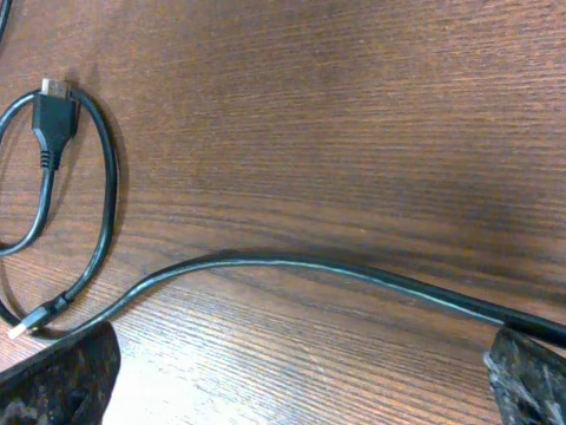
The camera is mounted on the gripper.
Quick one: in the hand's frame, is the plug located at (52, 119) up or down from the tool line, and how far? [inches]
1.1 inches up
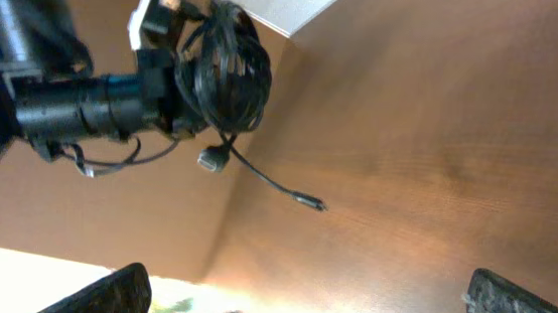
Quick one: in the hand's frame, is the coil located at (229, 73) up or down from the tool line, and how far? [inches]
1.3 inches up
